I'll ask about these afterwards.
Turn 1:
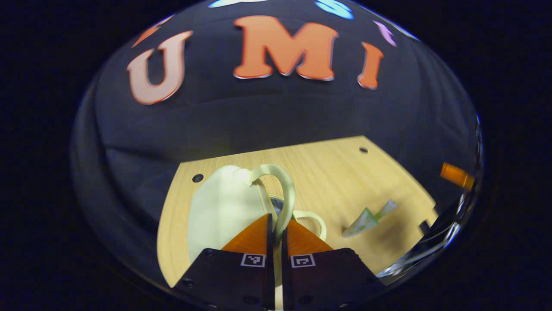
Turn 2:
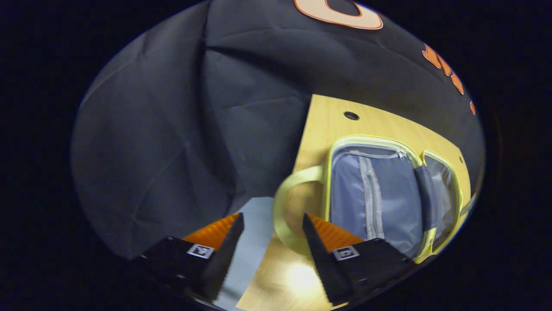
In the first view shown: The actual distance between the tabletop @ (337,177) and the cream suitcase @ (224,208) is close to 536 millimetres.
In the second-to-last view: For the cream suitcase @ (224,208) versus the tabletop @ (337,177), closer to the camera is the cream suitcase.
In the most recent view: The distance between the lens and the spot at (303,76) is 432 millimetres.
